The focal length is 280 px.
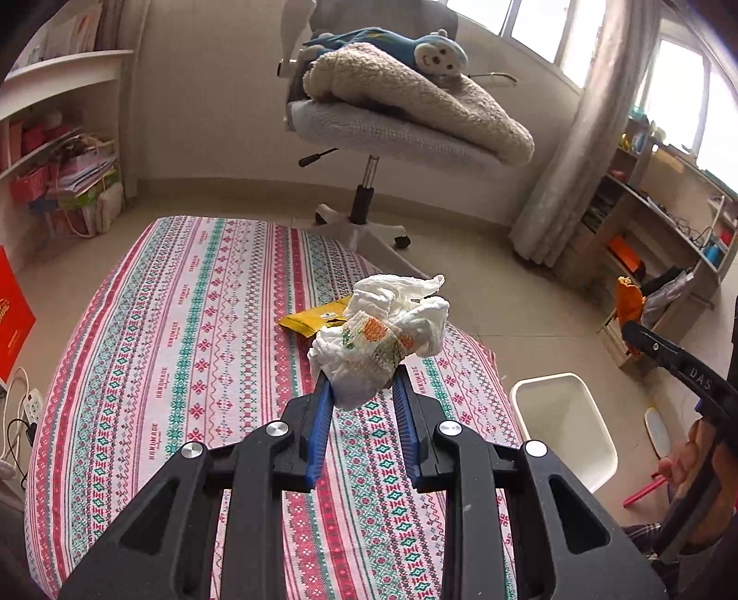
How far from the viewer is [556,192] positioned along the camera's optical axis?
3.488 feet

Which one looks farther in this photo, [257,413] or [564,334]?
[564,334]

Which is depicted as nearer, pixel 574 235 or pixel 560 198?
pixel 560 198

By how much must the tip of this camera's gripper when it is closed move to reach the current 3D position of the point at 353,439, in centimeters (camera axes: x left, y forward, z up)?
(1.0, 14.6, -10.5)

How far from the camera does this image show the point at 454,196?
1.325 metres

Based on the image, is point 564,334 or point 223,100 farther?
point 564,334

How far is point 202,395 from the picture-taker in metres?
0.261

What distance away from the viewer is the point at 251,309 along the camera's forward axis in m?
0.363

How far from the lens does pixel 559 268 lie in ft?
4.504

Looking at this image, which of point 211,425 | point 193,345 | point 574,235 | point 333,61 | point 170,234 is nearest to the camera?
point 211,425

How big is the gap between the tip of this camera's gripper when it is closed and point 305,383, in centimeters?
19.9

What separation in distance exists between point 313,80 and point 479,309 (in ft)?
2.864

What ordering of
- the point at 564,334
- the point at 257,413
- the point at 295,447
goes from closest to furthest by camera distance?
1. the point at 295,447
2. the point at 257,413
3. the point at 564,334

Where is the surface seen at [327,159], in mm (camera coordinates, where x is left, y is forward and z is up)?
(155, 1116, 638)

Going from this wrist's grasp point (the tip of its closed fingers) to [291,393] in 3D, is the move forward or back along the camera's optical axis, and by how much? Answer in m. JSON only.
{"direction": "forward", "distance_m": 0.166}

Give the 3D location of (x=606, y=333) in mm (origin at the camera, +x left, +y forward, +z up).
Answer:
(-1239, 1051, -141)

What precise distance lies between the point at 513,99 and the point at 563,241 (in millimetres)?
792

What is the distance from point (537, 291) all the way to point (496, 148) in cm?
91.7

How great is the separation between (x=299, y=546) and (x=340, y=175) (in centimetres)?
128.2

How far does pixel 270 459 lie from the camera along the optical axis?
64 millimetres

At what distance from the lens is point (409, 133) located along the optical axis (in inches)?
16.78

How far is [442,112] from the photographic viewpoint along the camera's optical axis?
1.387 feet

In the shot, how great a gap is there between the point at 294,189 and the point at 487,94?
3.041ft

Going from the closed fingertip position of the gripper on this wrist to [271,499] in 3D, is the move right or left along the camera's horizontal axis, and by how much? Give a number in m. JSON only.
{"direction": "left", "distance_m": 0.020}

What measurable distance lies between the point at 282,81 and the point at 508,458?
1250 millimetres

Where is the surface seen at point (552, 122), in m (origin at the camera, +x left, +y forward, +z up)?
(-1.000, 1.017, 0.969)

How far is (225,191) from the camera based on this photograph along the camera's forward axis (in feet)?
3.609
